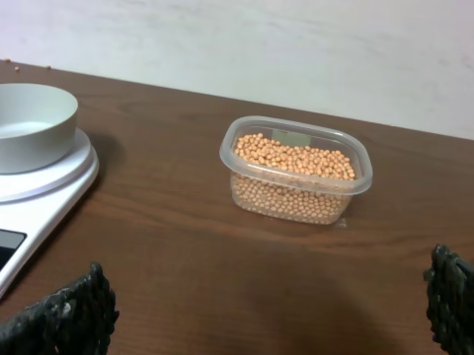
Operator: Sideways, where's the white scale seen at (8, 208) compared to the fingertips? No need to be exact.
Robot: 23 centimetres left
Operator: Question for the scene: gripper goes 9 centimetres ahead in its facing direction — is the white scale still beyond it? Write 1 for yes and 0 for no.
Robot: 1
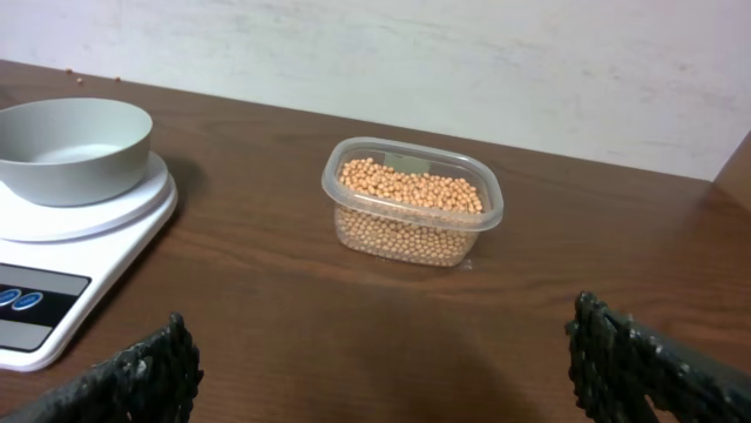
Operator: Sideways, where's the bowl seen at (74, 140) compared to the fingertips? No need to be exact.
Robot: 27 centimetres left
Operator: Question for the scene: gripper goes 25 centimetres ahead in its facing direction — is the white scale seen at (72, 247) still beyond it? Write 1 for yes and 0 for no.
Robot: 0
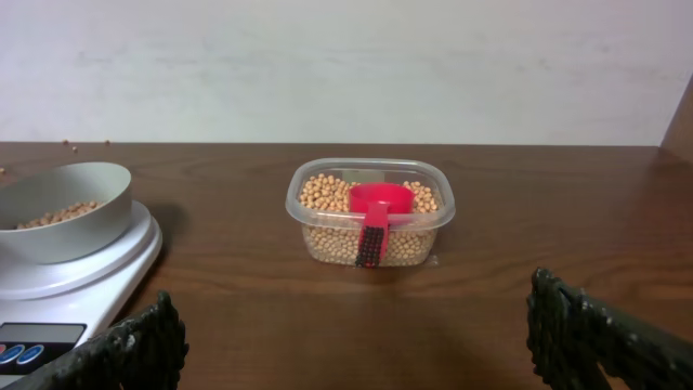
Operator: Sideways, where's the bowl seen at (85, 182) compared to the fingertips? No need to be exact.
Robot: 27 centimetres left
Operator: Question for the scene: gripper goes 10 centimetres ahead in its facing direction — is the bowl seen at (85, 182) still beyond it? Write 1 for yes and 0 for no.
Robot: 1
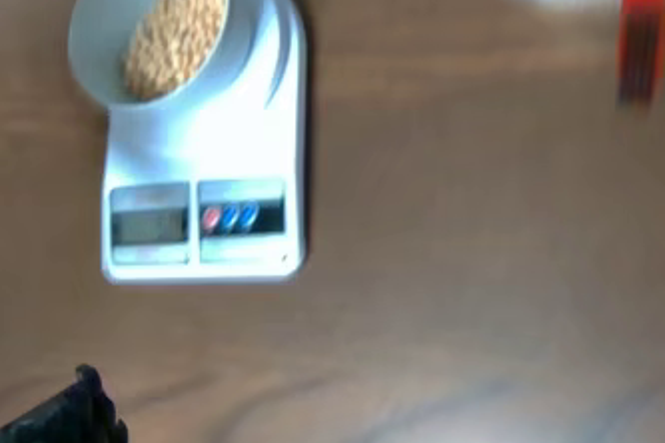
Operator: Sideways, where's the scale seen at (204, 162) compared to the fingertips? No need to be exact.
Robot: 15 centimetres left
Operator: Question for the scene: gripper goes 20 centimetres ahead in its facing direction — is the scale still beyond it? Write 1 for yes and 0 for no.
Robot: 1
